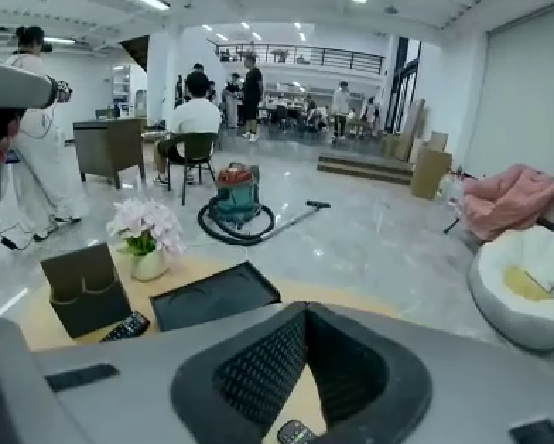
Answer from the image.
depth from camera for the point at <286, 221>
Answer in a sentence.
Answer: Seen from the camera, the point at <286, 221> lies at a depth of 1.85 m.
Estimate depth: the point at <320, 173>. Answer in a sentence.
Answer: Along the camera's viewing axis, the point at <320, 173> is 3.28 m out.
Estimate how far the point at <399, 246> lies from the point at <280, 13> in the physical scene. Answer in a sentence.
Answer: The estimated distance from the point at <399, 246> to the point at <280, 13> is 4.19 m.
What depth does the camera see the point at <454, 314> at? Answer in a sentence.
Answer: The distance from the camera to the point at <454, 314> comes out to 0.96 m.
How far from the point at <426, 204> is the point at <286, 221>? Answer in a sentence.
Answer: Between the point at <286, 221> and the point at <426, 204>, the distance is 2.00 m.
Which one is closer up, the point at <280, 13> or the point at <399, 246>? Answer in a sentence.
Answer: The point at <280, 13> and the point at <399, 246> differ in depth, and the closer of them is the point at <399, 246>.
